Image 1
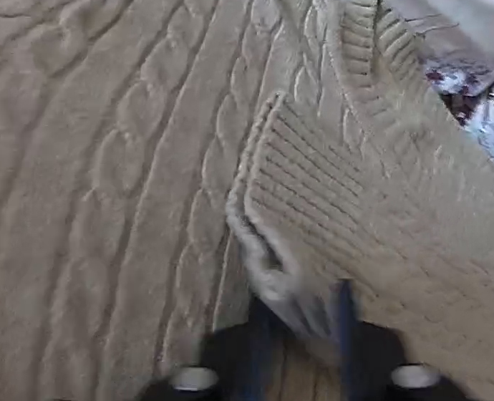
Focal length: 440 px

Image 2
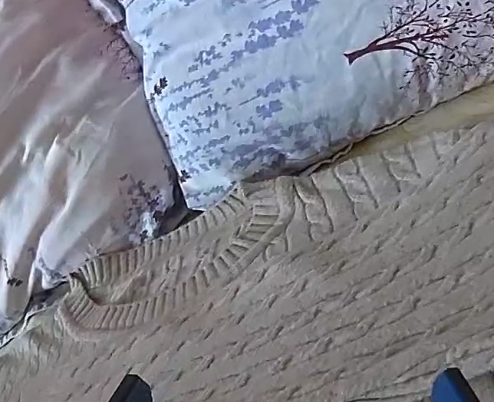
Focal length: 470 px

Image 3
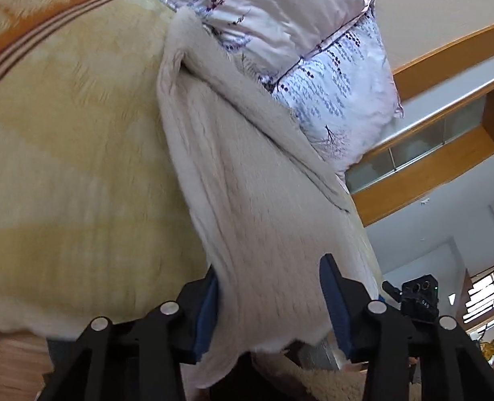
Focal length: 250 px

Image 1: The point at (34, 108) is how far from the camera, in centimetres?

Approximately 9.5 centimetres

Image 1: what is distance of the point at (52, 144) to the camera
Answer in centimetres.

Approximately 9.6 centimetres

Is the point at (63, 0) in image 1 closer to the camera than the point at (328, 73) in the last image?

Yes

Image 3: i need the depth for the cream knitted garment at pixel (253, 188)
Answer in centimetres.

Approximately 21.4 centimetres

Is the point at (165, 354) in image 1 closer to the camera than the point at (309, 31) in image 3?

Yes

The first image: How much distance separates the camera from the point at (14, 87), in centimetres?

Approximately 9.2 centimetres

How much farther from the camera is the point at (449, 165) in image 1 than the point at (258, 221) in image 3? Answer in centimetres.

4.7 centimetres

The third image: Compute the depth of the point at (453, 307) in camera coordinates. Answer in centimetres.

Approximately 339.8 centimetres

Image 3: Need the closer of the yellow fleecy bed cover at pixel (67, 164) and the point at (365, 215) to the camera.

The yellow fleecy bed cover at pixel (67, 164)

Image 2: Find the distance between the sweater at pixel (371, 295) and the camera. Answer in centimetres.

Approximately 20.0 centimetres

